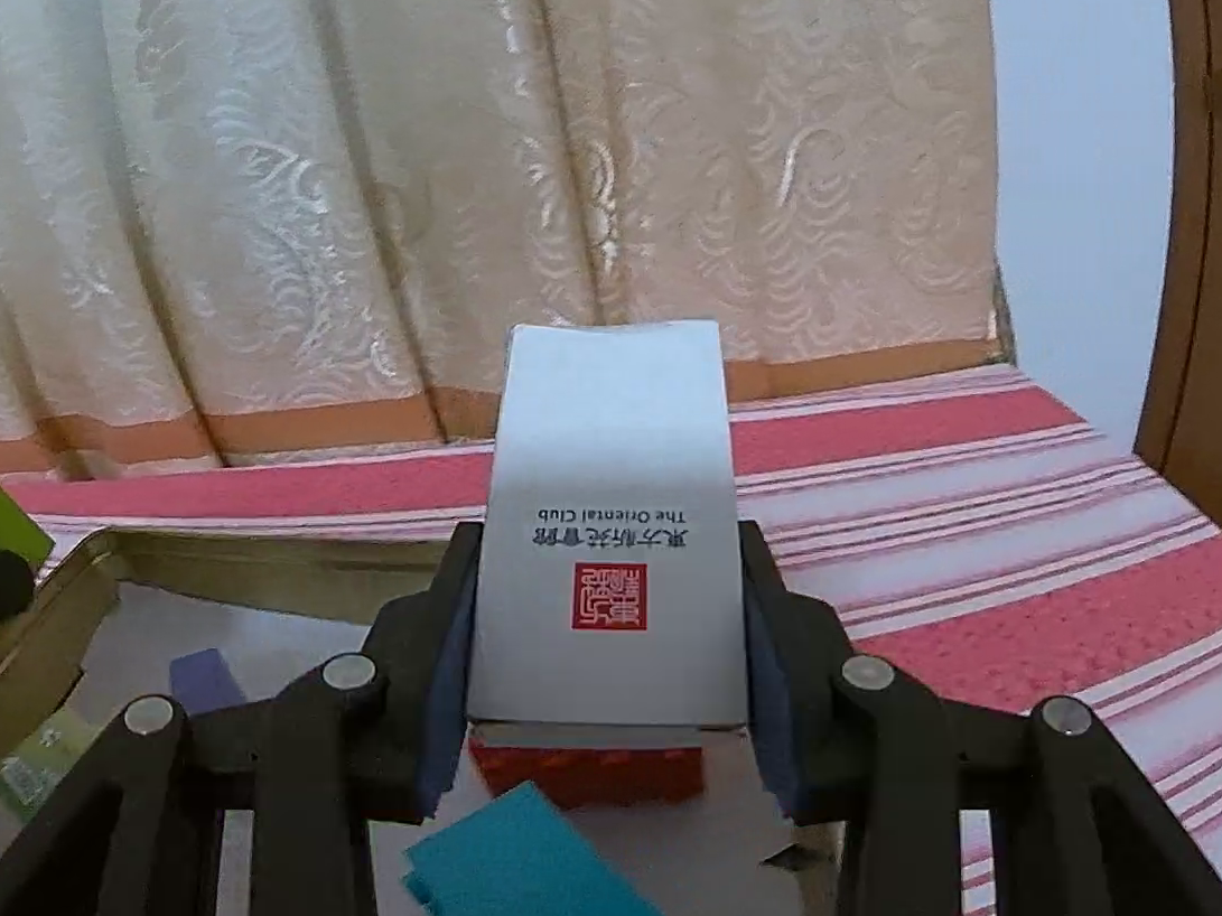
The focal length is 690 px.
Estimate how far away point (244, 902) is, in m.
0.134
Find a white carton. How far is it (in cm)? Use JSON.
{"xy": [608, 599], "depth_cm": 9.9}
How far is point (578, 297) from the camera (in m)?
0.374
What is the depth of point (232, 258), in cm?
34.7
